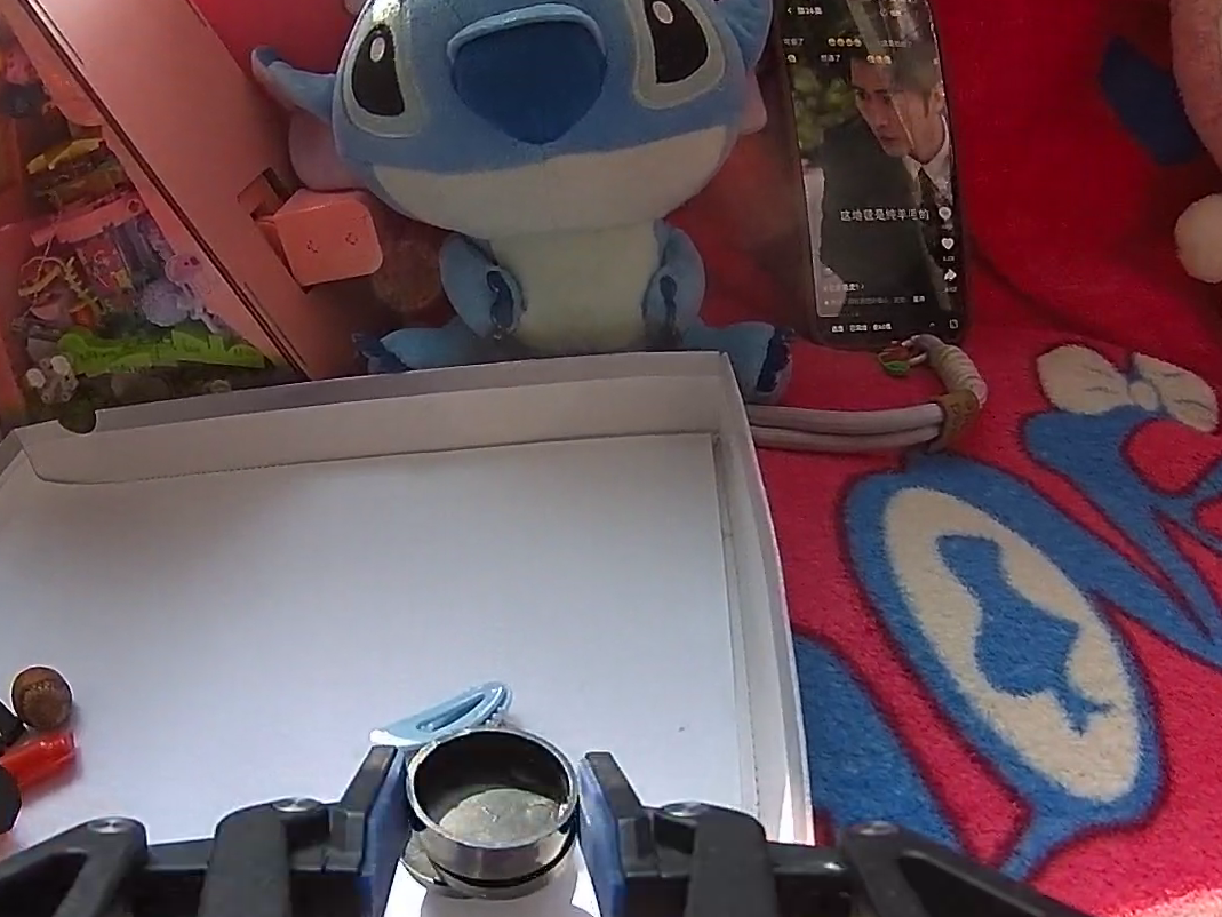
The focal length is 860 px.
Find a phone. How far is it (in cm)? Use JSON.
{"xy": [857, 69], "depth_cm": 29.1}
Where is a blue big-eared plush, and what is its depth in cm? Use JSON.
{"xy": [541, 84], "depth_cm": 23.0}
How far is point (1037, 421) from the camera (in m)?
0.271
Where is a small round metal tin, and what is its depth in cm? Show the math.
Location: (489, 791)
Edges: (489, 898), (493, 727)
Apparent size = sqrt((493 - 489)**2 + (898 - 727)**2) = 171 px
Physical size ~ 3.2 cm
Distance from the camera = focal length * physical size / apparent size = 860 * 3.2 / 171 = 16.1 cm
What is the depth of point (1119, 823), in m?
0.159
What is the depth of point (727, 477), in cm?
26.9
